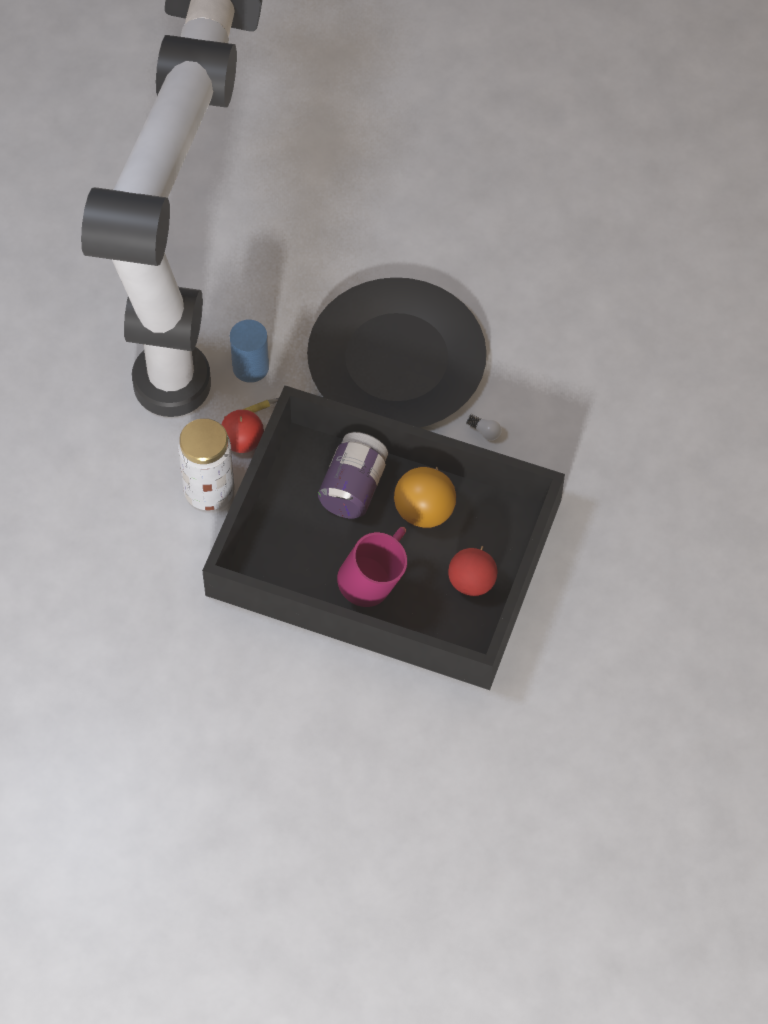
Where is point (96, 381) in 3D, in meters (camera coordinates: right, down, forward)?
(-0.400, -0.181, 3.595)

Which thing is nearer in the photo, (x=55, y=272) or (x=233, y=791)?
(x=233, y=791)

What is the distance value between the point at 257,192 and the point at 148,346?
39.5cm

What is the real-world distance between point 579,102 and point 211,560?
0.96m

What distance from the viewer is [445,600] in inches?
135.24

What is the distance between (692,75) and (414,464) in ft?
2.58

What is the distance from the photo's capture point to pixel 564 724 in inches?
132.09

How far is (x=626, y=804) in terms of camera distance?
10.837 feet

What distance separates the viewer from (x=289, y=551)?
3.47m

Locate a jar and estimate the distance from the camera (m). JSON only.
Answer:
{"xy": [206, 464], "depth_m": 3.391}

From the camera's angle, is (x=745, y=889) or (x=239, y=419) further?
(x=239, y=419)

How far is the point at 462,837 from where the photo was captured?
3281mm

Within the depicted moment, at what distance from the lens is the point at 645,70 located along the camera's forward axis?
3.86 m

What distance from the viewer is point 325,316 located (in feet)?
11.91

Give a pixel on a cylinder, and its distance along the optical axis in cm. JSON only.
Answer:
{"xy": [249, 351], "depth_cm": 352.3}

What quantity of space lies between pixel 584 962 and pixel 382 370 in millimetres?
889

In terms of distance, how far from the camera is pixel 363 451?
3.46m

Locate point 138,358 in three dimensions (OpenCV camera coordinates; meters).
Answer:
(-0.339, -0.212, 3.572)
